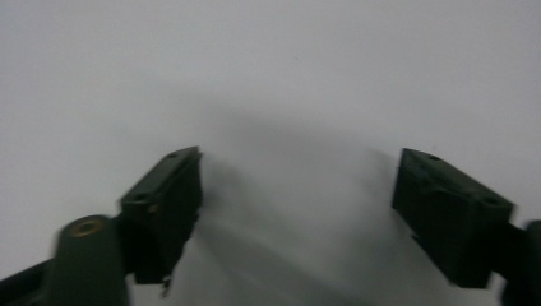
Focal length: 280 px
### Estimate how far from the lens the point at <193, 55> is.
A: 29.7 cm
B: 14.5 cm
B

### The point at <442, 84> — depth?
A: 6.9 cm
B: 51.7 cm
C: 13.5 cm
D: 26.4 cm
C

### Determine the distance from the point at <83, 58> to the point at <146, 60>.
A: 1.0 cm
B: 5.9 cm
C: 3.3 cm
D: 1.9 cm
C

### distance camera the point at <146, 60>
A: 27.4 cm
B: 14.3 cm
B

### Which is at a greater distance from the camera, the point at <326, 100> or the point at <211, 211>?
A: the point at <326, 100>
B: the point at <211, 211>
A

